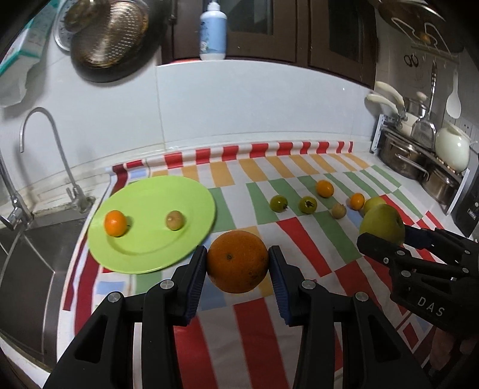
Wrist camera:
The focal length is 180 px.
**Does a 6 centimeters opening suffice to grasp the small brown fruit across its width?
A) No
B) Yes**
B

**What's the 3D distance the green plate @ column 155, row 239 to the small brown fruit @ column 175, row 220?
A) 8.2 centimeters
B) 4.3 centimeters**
B

